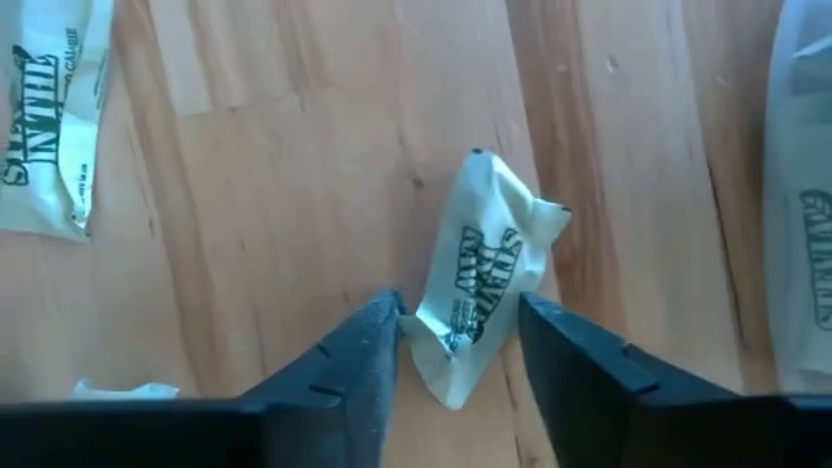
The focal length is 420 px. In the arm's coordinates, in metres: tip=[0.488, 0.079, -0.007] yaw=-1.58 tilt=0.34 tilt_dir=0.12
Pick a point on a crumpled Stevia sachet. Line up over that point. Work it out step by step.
Crumpled Stevia sachet: at (484, 272)
Going straight down, the gripper lands at: (462, 307)
Offset right in the image ≈ 0.004 m
Offset up in the image ≈ 0.011 m
Image right, in the arm's axes = (cos(yaw), sin(yaw)) = (cos(-1.58), sin(-1.58)) = (-0.009, -1.000)
Image up, in the arm's axes = (-sin(yaw), cos(yaw)) = (1.000, -0.009)
Move = offset right * image right + offset up * image up = 0.004 * (-0.009, -1.000) + 0.011 * (1.000, -0.009) = (0.011, -0.004) m
Goal = tip + move = (0.488, 0.079) + (0.011, -0.004) = (0.499, 0.075) m
Length of the move = sqrt(0.011^2 + (-0.004)^2) = 0.012 m
Lined up before moving (within 0.02 m)? 0.012 < 0.02, so yes
